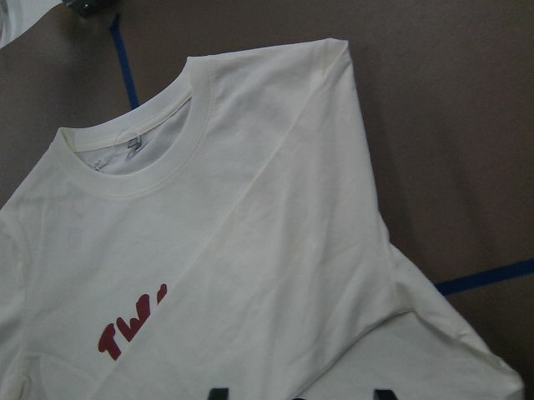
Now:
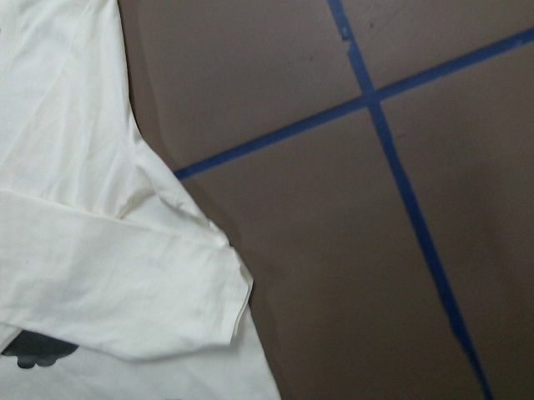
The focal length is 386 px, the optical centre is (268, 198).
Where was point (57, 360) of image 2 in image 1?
out of view
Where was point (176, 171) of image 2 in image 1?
[442, 288]
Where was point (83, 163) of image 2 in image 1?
[312, 268]
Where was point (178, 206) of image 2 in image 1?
[458, 337]
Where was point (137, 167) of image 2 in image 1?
[397, 285]
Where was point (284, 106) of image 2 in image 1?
out of view
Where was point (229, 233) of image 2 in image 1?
[523, 374]
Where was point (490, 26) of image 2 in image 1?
out of view
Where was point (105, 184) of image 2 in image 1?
[345, 297]
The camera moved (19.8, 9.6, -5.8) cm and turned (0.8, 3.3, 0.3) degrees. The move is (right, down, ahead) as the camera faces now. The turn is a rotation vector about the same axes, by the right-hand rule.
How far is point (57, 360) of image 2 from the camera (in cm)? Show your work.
In image 1: out of view, so can't triangulate
Depth by eye ≈ 37.2 cm
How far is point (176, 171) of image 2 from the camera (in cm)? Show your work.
In image 1: (442, 288)
Lens distortion: small
Without the rotation = (442, 288) rotated by (-0.8, -3.3, -0.3) degrees = (417, 291)
Shift in x = 417 − 176 = 241 px
Pixels from centre = 417 − 268 = 149 px
Depth = (focal length × move right − pixels from centre × move ahead) ÷ shift = (386 × 19.8 − 149 × (-5.8)) ÷ 241 = (7642.8 − (-864.2)) ÷ 241 = 8507 ÷ 241 = 35.3 cm
